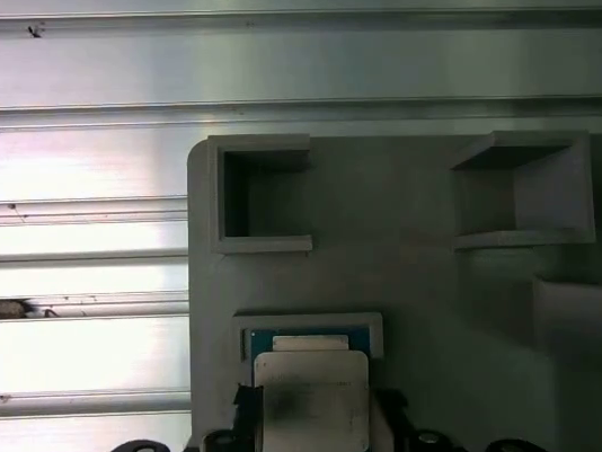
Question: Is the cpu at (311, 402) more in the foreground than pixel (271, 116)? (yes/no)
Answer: Yes

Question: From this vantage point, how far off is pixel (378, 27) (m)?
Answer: 0.195 metres

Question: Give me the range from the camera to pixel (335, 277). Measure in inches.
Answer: 7.1 inches

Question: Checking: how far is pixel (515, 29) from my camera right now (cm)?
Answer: 19.6 centimetres

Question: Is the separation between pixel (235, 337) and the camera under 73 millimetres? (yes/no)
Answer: No

